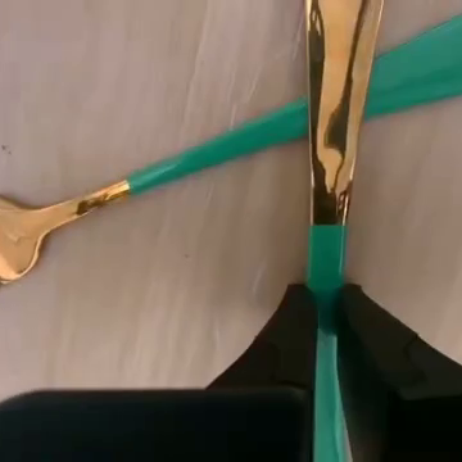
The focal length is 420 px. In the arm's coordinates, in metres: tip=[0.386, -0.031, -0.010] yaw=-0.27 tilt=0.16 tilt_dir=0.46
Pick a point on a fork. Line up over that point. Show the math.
Fork: at (263, 128)
Going straight down, the gripper lands at: (329, 308)
Error right in the picture ≈ -0.017 m
Error up in the picture ≈ 0.046 m
Picture right, in the arm's axes = (cos(yaw), sin(yaw)) = (cos(-0.27), sin(-0.27)) = (0.964, -0.267)
Picture up, in the arm's axes = (-sin(yaw), cos(yaw)) = (0.267, 0.964)
Move = error right × picture right + error up × picture up = -0.017 × (0.964, -0.267) + 0.046 × (0.267, 0.964) = (-0.004, 0.049) m
Target = tip + move = (0.386, -0.031) + (-0.004, 0.049) = (0.382, 0.018) m
Length of the move = √((-0.004)² + 0.049²) = 0.049 m
Lined up to begin with (within 0.02 m)? 0.049 ≥ 0.02, so no
